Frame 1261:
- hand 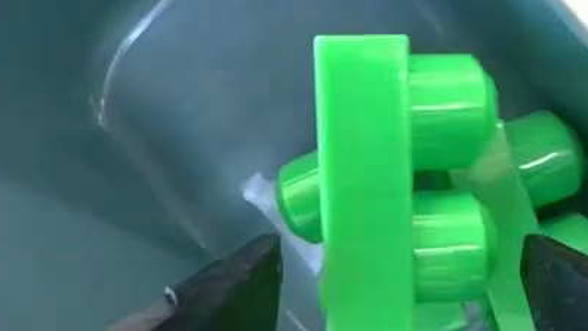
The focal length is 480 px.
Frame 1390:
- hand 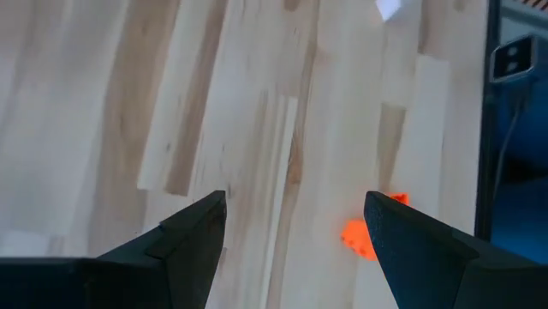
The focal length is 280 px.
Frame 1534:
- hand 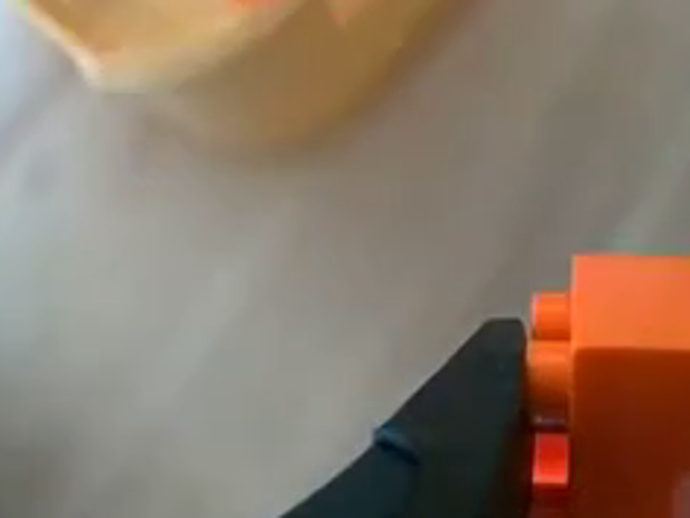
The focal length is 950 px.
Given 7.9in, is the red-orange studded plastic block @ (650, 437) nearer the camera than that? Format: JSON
{"result": true}
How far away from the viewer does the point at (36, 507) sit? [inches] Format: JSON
{"result_in": 10.7}
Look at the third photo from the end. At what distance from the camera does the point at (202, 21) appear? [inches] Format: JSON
{"result_in": 6.8}
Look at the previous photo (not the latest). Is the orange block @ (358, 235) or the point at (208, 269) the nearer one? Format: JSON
{"result": "point at (208, 269)"}
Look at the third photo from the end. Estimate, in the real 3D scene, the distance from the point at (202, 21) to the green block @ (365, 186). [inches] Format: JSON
{"result_in": 4.0}
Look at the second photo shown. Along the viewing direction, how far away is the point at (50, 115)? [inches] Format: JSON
{"result_in": 9.2}
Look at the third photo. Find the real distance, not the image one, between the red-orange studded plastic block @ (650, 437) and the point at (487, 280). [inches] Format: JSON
{"result_in": 6.7}
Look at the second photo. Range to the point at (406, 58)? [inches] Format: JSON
{"result_in": 12.5}
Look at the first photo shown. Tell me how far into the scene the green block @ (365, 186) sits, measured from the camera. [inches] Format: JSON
{"result_in": 3.9}
